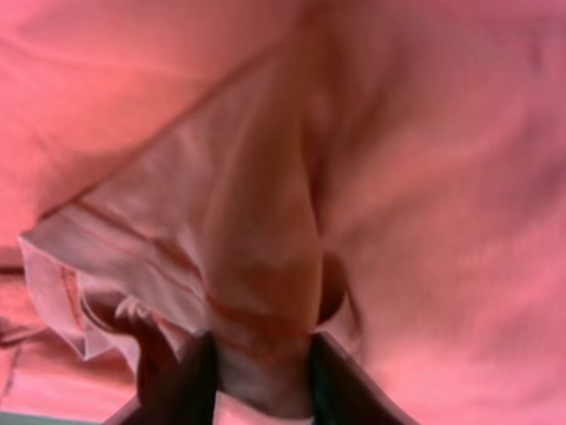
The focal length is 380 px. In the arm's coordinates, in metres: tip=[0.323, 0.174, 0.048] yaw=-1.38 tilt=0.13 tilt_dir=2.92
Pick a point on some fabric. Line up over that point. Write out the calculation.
Fabric: at (383, 178)
Where the gripper would land: (259, 351)
Gap right in the picture ~ 0.033 m
Gap up in the picture ~ 0.031 m
Picture right, in the arm's axes = (cos(yaw), sin(yaw)) = (cos(-1.38), sin(-1.38)) = (0.190, -0.982)
Picture up, in the arm's axes = (-sin(yaw), cos(yaw)) = (0.982, 0.190)
Move = gap right * picture right + gap up * picture up = 0.033 * (0.190, -0.982) + 0.031 * (0.982, 0.190) = (0.037, -0.027) m
New position = tip + move = (0.323, 0.174) + (0.037, -0.027) = (0.360, 0.147) m
Length of the move = sqrt(0.037**2 + (-0.027)**2) = 0.046 m
Lined up already (within 0.02 m)? 0.046 >= 0.02, so no
